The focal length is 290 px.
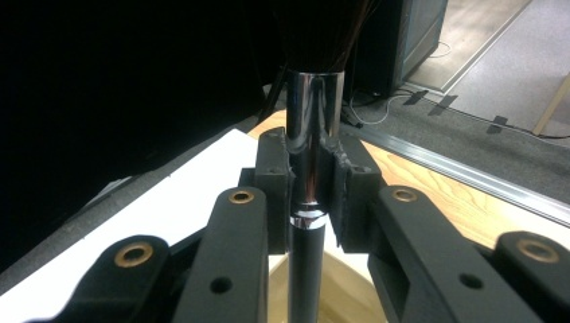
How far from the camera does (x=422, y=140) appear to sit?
1340 millimetres

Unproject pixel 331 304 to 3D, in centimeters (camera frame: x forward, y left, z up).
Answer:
(25.5, -4.1, -12.6)

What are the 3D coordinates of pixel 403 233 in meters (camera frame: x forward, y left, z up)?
(0.062, -0.025, -0.015)

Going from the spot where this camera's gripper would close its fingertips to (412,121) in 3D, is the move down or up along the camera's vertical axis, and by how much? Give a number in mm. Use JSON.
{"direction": "up", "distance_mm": 201}

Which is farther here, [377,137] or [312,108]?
[377,137]

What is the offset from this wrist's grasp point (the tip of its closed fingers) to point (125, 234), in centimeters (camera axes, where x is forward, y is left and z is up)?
(23.3, 19.8, -8.1)

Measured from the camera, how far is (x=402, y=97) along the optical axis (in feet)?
5.174

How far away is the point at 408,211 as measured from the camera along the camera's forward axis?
0.226 feet

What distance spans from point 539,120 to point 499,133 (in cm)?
21.4

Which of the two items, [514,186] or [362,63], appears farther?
[362,63]

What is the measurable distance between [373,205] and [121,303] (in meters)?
0.061

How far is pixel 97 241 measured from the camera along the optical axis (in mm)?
343

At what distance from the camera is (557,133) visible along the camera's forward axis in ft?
4.108

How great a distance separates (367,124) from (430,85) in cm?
48.8

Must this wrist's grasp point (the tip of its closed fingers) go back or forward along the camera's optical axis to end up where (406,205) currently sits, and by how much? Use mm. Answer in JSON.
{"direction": "back", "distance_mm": 41}

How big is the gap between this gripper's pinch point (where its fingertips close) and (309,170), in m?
0.018

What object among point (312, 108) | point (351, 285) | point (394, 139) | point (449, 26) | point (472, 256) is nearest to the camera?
point (472, 256)

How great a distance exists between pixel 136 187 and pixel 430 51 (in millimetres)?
1887

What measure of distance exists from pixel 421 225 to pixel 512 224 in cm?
33.4

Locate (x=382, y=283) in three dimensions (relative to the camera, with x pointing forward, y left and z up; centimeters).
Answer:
(7.4, -2.5, -3.1)

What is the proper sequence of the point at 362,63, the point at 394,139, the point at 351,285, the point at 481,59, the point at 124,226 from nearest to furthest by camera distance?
1. the point at 351,285
2. the point at 124,226
3. the point at 394,139
4. the point at 362,63
5. the point at 481,59

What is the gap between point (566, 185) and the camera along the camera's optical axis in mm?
1080

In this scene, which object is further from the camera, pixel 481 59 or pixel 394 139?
pixel 481 59

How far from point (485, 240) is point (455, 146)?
3.715 feet

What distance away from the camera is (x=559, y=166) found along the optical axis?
3.747 feet

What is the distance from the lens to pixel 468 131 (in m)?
1.339

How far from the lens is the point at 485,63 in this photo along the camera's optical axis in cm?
169.4
